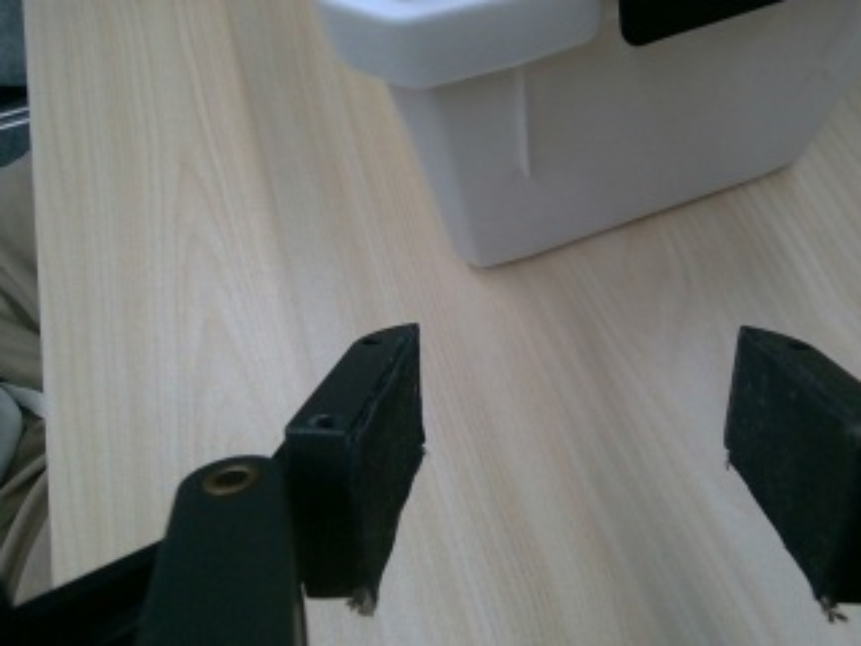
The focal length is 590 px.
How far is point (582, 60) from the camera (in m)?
0.147
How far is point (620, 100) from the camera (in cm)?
16.8
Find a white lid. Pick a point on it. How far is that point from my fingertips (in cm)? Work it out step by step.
Where the fingertips would meet: pixel (564, 357), depth ≈ 11.2 cm
White lid: pixel (426, 44), depth ≈ 11.7 cm
Ahead = object depth − fingertip depth = 11.7 − 11.2 = 0.5 cm
Right of the fingertips ≈ -2.7 cm
Down from the fingertips ≈ -6.2 cm
Total distance = √(ahead² + right² + down²) = √(0.5² + (-2.7)² + (-6.2)²) = 6.8 cm
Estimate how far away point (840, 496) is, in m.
0.071
